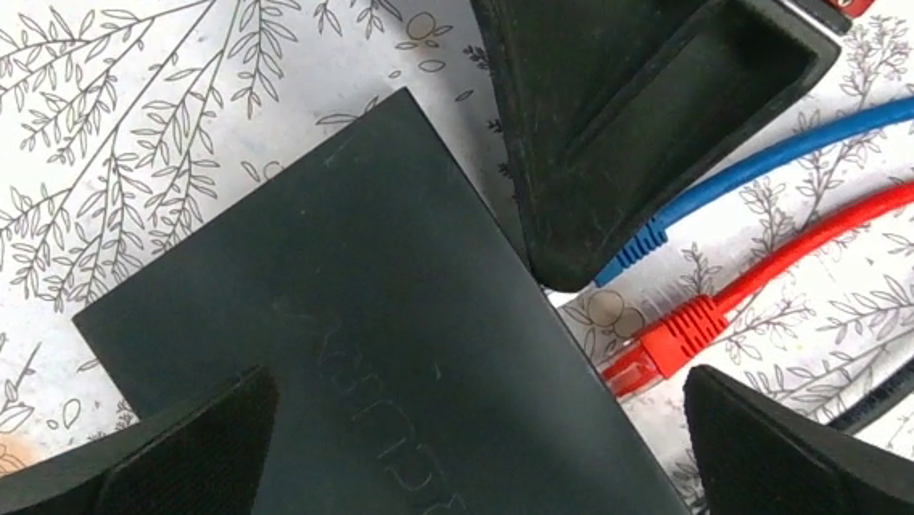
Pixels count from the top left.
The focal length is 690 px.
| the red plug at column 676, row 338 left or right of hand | right |
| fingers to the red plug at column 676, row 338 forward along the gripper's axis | 22 mm |
